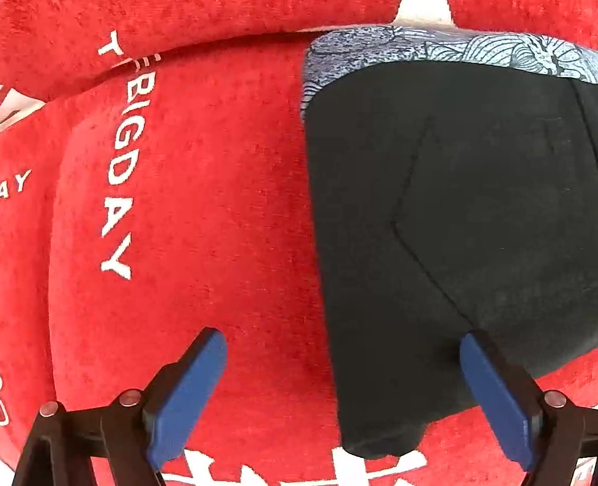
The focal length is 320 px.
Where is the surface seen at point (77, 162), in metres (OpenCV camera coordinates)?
(-0.218, -0.076, 0.252)

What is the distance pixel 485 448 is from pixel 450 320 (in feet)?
0.442

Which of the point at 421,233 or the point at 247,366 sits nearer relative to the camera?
the point at 421,233

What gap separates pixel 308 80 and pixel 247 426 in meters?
0.209

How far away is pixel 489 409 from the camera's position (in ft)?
0.251

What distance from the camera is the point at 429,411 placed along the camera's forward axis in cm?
10.9

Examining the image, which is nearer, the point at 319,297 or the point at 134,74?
the point at 319,297

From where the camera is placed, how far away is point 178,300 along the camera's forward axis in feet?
0.671

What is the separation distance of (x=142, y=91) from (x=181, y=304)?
0.199 m

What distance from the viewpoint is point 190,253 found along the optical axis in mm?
209

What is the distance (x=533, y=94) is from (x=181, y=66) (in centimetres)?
27.5

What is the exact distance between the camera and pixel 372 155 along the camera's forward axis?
0.133 meters

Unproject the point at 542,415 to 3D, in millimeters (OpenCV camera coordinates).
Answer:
(59, 44, 54)

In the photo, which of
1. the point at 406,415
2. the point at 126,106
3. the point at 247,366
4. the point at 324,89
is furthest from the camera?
the point at 126,106

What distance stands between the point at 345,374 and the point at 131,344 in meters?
0.166

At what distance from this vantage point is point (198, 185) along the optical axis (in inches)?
8.60

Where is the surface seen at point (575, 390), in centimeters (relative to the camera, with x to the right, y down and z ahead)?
(19.9, 11.2, 15.2)

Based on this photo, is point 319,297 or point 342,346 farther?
point 319,297

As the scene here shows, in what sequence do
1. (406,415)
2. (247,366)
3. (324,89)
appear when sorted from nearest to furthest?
(406,415), (324,89), (247,366)

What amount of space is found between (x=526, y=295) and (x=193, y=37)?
28.3cm

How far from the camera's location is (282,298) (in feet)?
0.635

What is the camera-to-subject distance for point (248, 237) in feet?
0.670

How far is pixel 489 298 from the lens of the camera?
0.376ft
